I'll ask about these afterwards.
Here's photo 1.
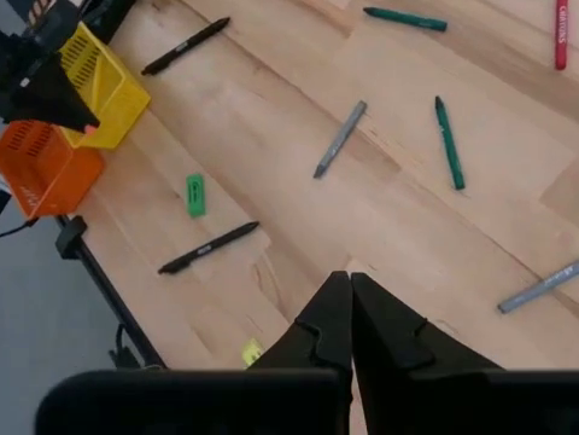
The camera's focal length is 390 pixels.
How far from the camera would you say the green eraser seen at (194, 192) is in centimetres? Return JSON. {"answer_cm": 46.5}
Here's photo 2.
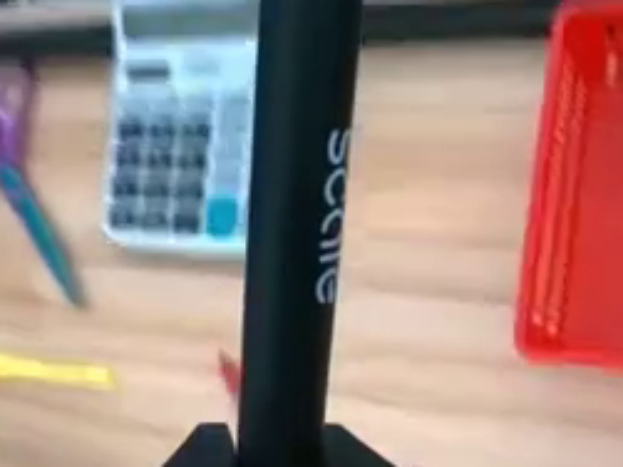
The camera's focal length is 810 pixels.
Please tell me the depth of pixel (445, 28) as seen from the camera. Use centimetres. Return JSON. {"answer_cm": 43.2}
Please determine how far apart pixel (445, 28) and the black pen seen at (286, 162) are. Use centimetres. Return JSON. {"answer_cm": 36.9}
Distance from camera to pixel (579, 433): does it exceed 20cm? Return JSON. {"answer": true}
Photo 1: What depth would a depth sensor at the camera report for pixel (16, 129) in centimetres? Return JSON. {"answer_cm": 58.2}
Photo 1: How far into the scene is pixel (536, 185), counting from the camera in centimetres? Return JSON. {"answer_cm": 30.2}
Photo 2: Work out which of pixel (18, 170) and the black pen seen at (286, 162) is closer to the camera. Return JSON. {"answer": "black pen seen at (286, 162)"}
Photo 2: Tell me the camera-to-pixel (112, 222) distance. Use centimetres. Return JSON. {"answer_cm": 46.5}
